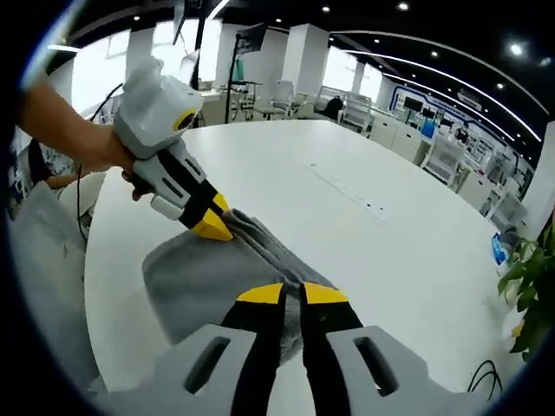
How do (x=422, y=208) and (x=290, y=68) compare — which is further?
(x=290, y=68)

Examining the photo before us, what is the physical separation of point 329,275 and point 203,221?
0.182 meters

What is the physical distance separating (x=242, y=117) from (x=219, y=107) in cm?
118.3

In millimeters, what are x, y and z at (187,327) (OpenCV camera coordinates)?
(-104, 131, 136)

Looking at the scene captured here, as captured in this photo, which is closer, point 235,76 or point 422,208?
point 422,208

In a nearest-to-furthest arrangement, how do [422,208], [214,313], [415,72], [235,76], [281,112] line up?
1. [214,313]
2. [422,208]
3. [235,76]
4. [281,112]
5. [415,72]

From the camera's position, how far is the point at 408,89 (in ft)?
16.947

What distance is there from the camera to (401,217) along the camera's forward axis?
375 millimetres

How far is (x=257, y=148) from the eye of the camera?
22.00 inches

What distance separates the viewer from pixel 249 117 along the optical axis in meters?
3.271

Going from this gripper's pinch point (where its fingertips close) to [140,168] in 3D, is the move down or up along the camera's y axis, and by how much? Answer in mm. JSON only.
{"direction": "up", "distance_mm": 85}

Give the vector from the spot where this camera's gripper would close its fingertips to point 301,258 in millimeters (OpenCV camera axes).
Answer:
(10, 29, 132)

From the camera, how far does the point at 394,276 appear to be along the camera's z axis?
0.243 meters

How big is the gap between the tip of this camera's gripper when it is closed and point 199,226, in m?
0.115

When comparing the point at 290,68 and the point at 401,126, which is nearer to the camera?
the point at 401,126

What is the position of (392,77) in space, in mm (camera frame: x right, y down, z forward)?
(4312, -5091, 5261)

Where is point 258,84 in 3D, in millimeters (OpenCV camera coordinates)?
(-309, -1286, 1692)

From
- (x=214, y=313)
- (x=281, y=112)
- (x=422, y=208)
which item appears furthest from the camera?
(x=281, y=112)

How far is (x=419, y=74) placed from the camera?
13.094 feet

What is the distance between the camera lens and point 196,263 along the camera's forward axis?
188 mm

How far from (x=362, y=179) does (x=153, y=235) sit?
52.1cm

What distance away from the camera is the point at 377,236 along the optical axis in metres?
0.316

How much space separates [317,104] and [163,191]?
308.3 centimetres

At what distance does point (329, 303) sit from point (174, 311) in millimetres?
175

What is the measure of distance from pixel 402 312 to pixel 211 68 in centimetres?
495.0

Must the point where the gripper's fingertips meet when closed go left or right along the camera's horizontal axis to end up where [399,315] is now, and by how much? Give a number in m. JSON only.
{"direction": "right", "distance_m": 0.150}

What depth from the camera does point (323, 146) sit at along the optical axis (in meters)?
0.665
